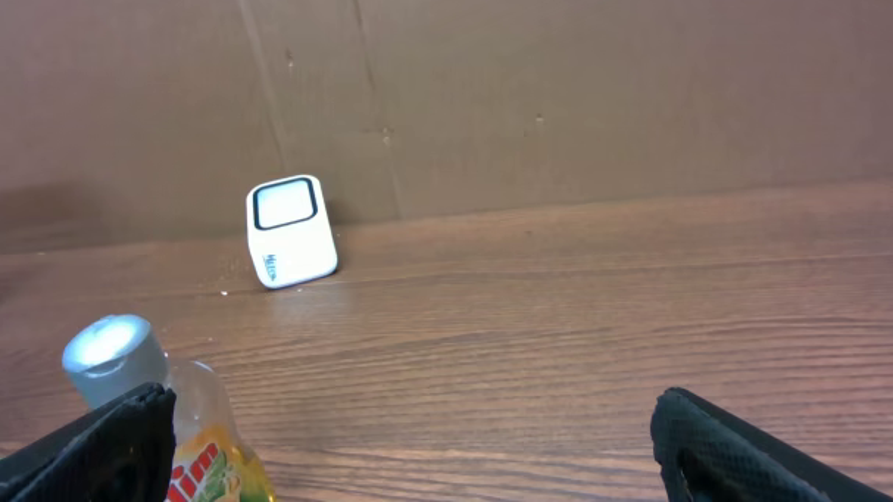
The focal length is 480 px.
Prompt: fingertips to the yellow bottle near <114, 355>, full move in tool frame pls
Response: 11.8 cm left; 4.4 cm down; 7.1 cm forward

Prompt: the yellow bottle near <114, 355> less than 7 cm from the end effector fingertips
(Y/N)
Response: N

